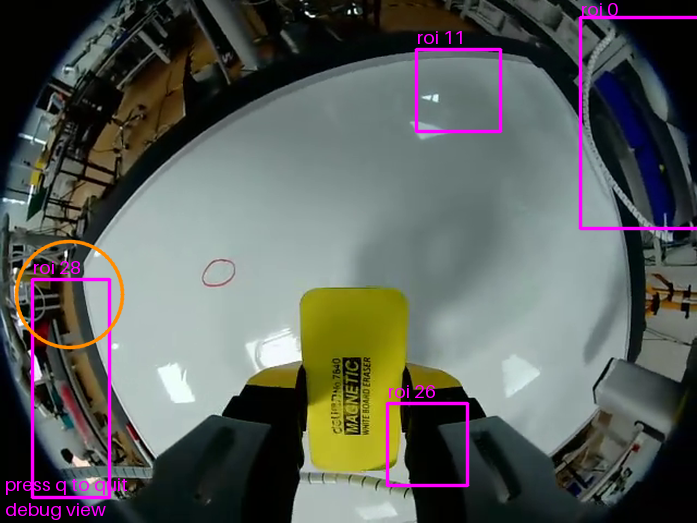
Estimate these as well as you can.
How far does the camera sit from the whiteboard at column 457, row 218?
169 mm
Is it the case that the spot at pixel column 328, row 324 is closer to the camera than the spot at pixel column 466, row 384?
yes
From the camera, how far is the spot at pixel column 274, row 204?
175 mm
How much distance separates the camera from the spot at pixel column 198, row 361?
178 mm
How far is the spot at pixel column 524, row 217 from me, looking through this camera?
165 mm
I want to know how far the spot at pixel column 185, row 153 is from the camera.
181 mm
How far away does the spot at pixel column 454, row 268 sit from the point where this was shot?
169 mm
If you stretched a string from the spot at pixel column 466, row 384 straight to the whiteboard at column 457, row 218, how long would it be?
144 mm
